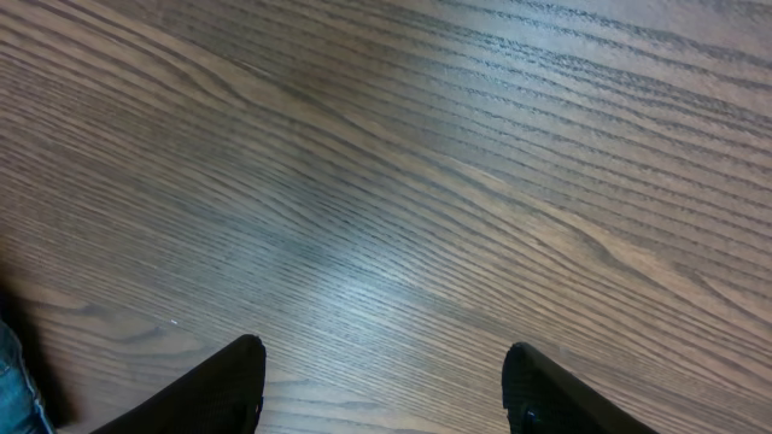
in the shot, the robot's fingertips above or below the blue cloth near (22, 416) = above
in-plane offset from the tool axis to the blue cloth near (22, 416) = left 0.210 m / down 0.130 m
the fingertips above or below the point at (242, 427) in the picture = above
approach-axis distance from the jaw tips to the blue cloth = 0.080 m
